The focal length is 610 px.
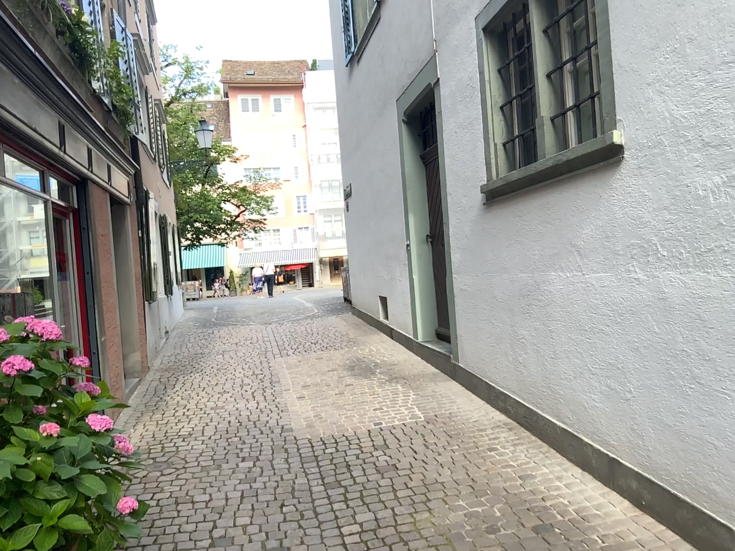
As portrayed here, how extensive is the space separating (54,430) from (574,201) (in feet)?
9.55

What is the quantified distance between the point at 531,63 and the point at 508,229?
119 cm

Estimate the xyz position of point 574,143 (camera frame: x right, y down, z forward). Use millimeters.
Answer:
(1276, -793, 3672)

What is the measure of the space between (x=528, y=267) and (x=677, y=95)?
1.79 m

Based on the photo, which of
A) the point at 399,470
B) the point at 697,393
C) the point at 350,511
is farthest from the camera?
the point at 399,470

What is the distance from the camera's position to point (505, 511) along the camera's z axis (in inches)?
127

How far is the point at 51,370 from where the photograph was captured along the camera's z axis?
7.97 ft

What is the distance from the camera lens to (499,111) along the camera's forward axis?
4.77 meters

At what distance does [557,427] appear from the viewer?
3.99 metres

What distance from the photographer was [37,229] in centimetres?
426

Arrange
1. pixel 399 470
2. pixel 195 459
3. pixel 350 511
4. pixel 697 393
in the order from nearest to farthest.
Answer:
pixel 697 393 → pixel 350 511 → pixel 399 470 → pixel 195 459

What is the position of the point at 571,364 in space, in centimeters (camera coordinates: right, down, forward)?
(129, 55, 377)

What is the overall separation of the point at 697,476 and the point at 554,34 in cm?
283

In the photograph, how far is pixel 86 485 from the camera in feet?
7.18

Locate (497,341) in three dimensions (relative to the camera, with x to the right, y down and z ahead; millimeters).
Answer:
(1103, 536, 4992)

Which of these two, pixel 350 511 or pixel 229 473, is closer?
pixel 350 511

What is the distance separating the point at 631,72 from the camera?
296 centimetres

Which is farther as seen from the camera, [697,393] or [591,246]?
[591,246]

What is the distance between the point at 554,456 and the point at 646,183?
6.24 feet

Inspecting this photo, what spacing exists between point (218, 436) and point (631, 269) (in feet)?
11.1

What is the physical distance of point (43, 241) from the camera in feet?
14.2

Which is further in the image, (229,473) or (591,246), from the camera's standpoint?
(229,473)

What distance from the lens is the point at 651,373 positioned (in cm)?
297
